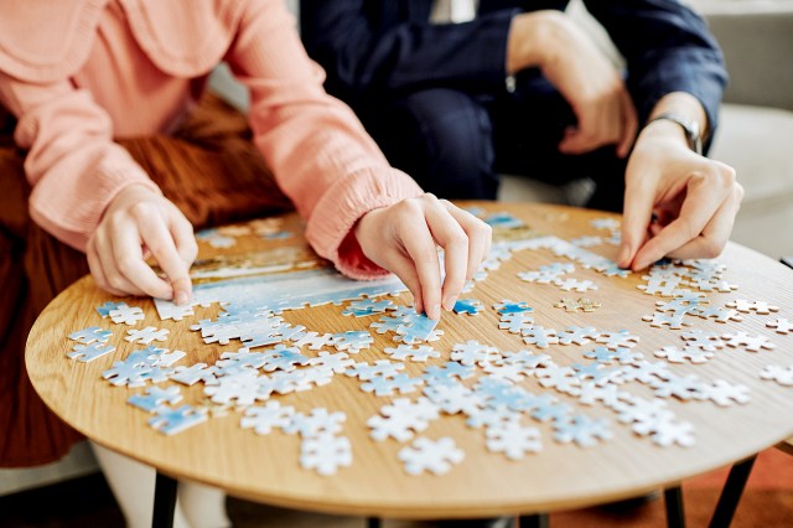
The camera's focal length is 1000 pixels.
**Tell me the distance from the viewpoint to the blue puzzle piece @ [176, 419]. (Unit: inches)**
27.1in

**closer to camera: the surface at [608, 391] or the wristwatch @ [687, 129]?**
the surface at [608, 391]

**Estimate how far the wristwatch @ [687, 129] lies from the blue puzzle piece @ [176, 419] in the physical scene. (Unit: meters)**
0.568m

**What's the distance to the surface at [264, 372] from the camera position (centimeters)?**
73.4cm

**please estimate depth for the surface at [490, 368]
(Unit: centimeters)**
73.1cm

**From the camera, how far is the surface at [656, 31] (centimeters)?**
114.0cm

